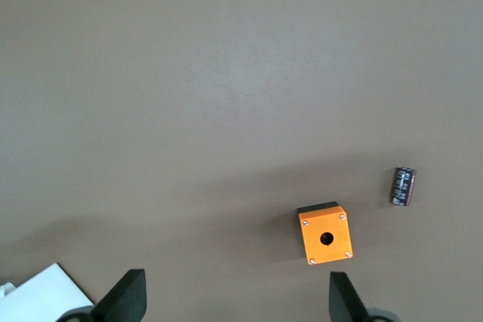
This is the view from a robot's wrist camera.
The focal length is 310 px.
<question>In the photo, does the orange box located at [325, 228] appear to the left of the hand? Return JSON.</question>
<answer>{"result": false}</answer>
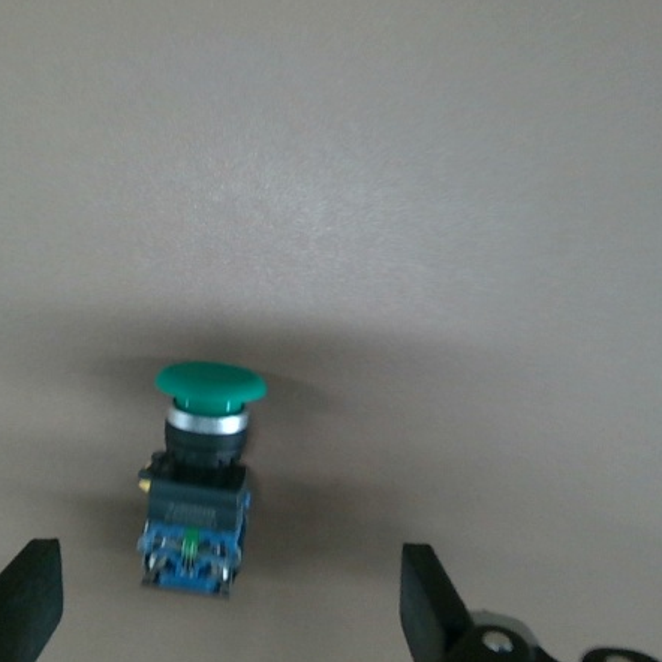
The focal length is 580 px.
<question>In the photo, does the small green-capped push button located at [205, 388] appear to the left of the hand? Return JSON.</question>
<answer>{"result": true}</answer>
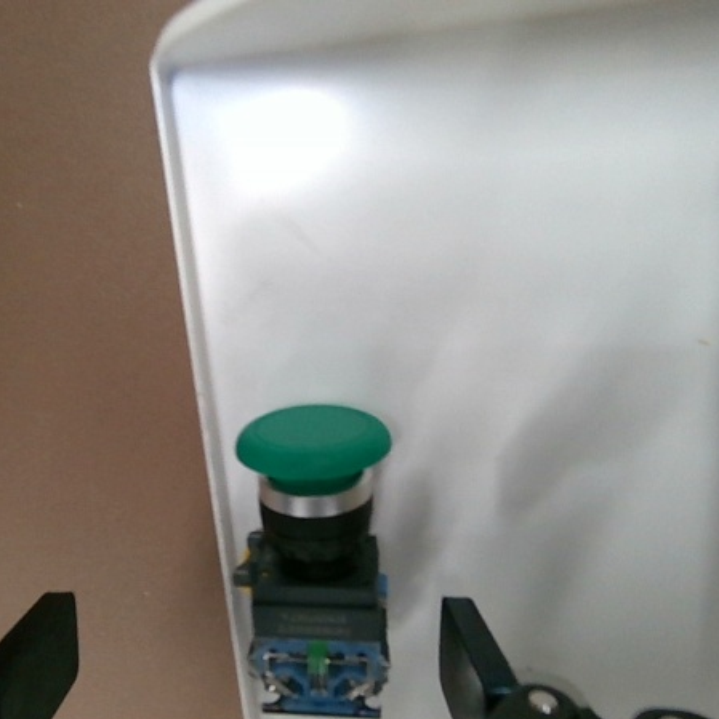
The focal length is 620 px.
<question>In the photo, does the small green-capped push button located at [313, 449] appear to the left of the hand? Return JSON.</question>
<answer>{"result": false}</answer>
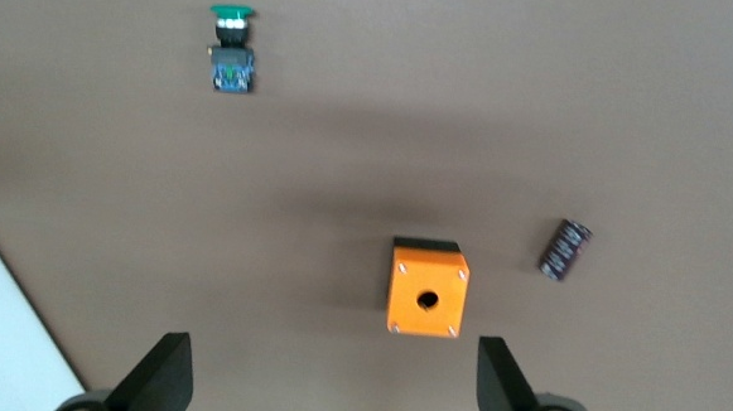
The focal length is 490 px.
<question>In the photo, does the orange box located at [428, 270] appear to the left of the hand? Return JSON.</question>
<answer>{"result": false}</answer>
